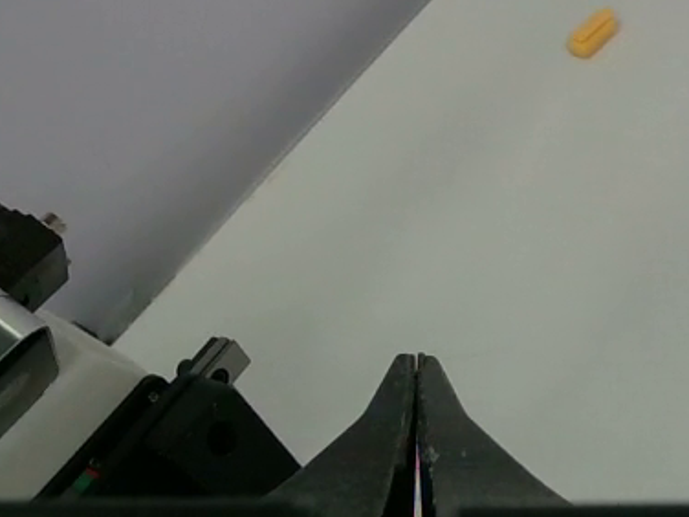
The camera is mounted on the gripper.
How far is the spot at (435, 422) from me, looking through this camera? Round it.
approximately 11 centimetres
Estimate how far from the lens the spot at (206, 281) is. Round it.
approximately 64 centimetres
From where this photo was taken, how far away is the spot at (185, 151)? Round it.
approximately 68 centimetres
